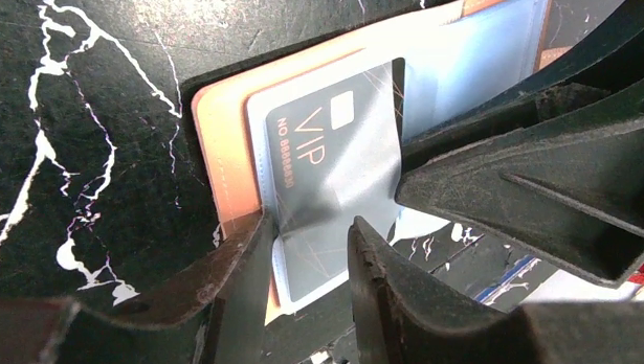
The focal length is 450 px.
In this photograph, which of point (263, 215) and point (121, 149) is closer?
point (121, 149)

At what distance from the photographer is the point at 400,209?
0.603ft

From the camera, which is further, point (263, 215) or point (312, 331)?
point (312, 331)

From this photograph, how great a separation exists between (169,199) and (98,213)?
1.9 cm

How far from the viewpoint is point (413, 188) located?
0.512 feet

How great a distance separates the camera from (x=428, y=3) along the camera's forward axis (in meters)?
0.154

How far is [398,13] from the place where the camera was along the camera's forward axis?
0.486ft

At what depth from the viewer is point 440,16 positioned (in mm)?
155

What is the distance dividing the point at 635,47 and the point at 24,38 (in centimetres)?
17.3

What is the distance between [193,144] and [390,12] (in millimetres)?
76

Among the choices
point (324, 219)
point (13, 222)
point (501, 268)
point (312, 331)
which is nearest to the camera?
point (13, 222)

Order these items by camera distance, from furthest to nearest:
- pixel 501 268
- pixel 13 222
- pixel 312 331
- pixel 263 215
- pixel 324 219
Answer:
1. pixel 501 268
2. pixel 312 331
3. pixel 324 219
4. pixel 263 215
5. pixel 13 222

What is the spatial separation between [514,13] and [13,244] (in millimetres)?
184

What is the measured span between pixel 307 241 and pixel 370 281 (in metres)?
0.073

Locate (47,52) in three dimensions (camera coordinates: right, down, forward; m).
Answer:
(-0.058, -0.027, 0.093)

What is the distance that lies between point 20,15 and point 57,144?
0.097 ft

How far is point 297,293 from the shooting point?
0.173 m

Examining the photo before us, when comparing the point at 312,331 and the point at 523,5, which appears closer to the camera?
the point at 523,5

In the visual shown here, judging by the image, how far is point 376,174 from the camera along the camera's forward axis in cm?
16.5

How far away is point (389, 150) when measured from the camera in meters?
0.163

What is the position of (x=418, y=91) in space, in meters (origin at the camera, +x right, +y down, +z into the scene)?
(0.034, -0.032, 0.161)

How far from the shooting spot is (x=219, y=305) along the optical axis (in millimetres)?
75

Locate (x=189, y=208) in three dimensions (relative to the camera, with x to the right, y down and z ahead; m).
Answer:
(-0.040, 0.008, 0.134)
